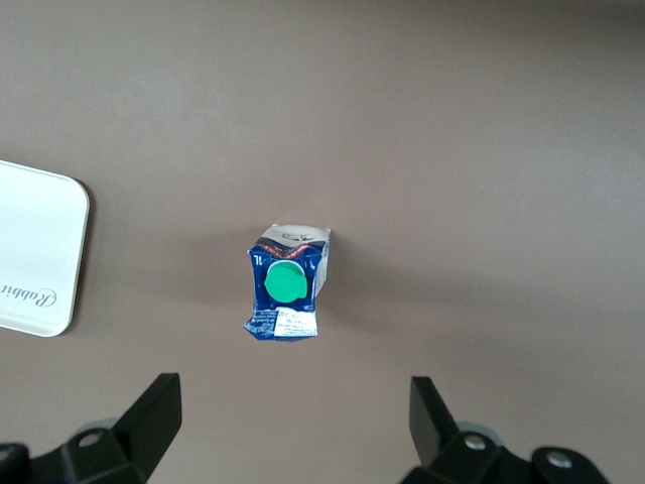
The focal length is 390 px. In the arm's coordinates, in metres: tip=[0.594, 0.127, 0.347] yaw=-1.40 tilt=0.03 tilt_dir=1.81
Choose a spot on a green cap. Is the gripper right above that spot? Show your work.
Green cap: at (285, 282)
Spot straight below the gripper: (315, 297)
Error right in the picture ≈ -0.022 m
Error up in the picture ≈ 0.013 m
Picture right, in the arm's axes = (cos(yaw), sin(yaw)) = (cos(-1.40), sin(-1.40)) = (0.170, -0.985)
Picture up, in the arm's axes = (-sin(yaw), cos(yaw)) = (0.985, 0.170)
Move = error right · picture right + error up · picture up = -0.022 · (0.170, -0.985) + 0.013 · (0.985, 0.170) = (0.009, 0.024) m
Target = tip + move = (0.594, 0.127) + (0.009, 0.024) = (0.603, 0.151) m
Length of the move = √(0.009² + 0.024²) = 0.026 m
Lined up (within 0.02 m)? 0.026 ≥ 0.02, so no
